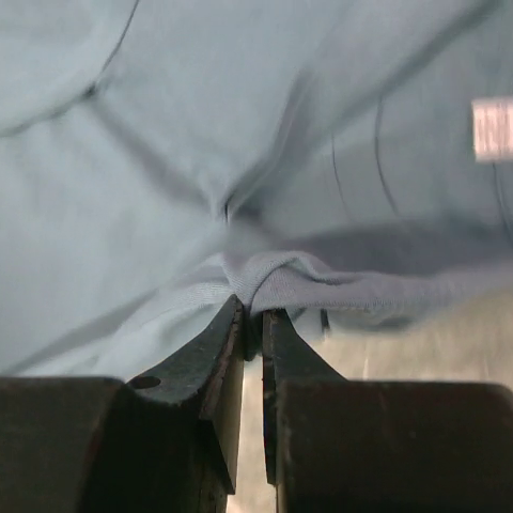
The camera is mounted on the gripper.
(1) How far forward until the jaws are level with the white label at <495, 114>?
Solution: 10.5 centimetres
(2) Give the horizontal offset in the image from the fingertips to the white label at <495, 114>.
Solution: 11.6 centimetres to the right
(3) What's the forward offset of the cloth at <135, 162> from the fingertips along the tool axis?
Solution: 11.7 centimetres
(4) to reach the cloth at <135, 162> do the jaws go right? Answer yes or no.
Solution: No
